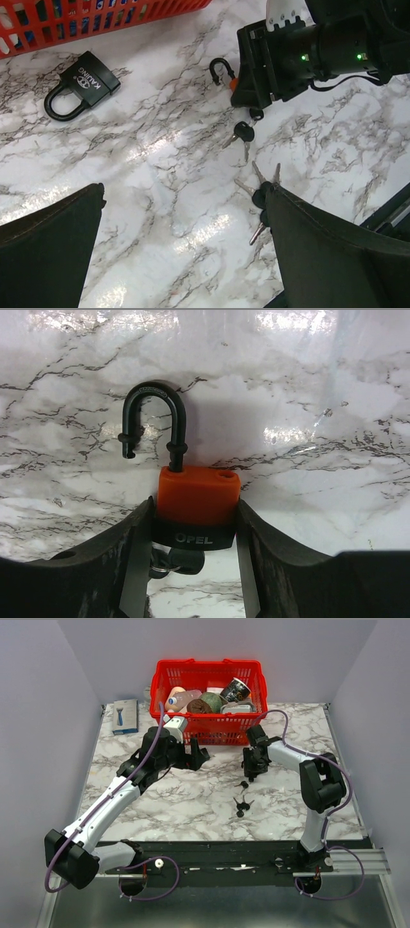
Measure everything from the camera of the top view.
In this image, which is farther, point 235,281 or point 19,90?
point 235,281

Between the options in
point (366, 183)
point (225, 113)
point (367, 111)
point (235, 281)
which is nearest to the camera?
point (235, 281)

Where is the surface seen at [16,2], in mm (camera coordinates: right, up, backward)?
(-164, 131, -242)

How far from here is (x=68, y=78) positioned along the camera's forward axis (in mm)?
330

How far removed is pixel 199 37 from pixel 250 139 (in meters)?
0.17

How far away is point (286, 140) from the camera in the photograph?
46.7 centimetres

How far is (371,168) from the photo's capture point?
1.741ft

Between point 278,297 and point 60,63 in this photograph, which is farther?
point 278,297

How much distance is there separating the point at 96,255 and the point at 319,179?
0.36 meters

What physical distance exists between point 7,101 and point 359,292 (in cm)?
37.9

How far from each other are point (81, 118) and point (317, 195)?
1.232 feet

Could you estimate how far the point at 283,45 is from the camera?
32.5cm

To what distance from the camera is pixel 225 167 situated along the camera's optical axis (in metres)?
0.42

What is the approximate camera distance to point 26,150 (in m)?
0.32

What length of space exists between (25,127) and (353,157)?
51.3cm

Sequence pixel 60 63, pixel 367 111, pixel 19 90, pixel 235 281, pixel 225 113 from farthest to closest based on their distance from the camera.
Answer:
pixel 367 111, pixel 225 113, pixel 235 281, pixel 60 63, pixel 19 90

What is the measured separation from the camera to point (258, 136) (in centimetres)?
44.8

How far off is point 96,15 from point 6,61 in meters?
0.12

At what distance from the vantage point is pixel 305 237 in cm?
9.8

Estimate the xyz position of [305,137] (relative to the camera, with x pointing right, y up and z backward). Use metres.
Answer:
(0.169, 0.027, -0.483)

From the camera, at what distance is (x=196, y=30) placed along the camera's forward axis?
0.44 metres

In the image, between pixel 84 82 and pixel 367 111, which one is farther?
pixel 367 111

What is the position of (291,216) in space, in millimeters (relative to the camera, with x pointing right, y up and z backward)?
(34, -24, -111)
